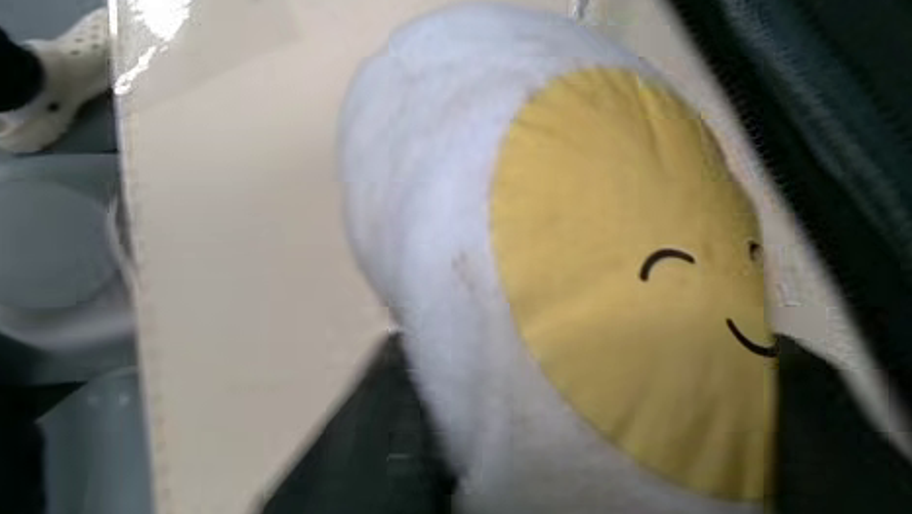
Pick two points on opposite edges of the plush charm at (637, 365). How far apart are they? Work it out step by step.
Real span ≈ 3.1 cm
Opposite edges: (436, 425), (767, 328)
Span in pixels = √((767 - 436)² + (425 - 328)²) = 345 px
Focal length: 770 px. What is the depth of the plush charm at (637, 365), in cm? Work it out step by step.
Distance = focal length × real span / span in pixels = 770 × 3.1 / 345 = 6.9 cm
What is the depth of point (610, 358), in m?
0.062
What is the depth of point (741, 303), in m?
0.068
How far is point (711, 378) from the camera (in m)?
0.064
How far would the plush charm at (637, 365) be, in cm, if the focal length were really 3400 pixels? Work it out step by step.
Distance = focal length × real span / span in pixels = 3400 × 3.1 / 345 = 30.6 cm
